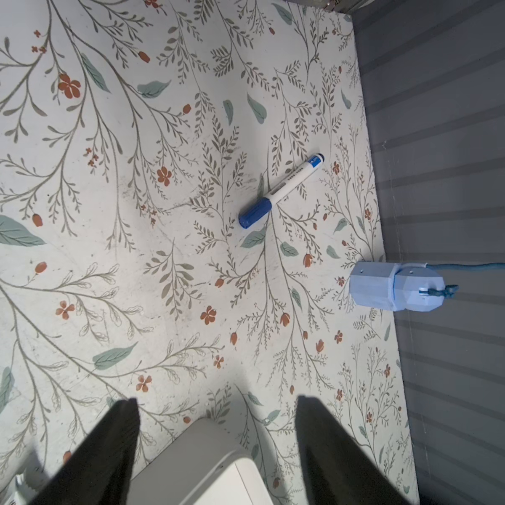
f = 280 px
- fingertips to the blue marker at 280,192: 245 mm
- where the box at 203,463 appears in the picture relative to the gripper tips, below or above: below
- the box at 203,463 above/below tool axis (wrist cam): down 150 mm
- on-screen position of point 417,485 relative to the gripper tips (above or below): below
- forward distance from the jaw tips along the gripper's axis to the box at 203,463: 66 mm
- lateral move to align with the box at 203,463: left 7 mm
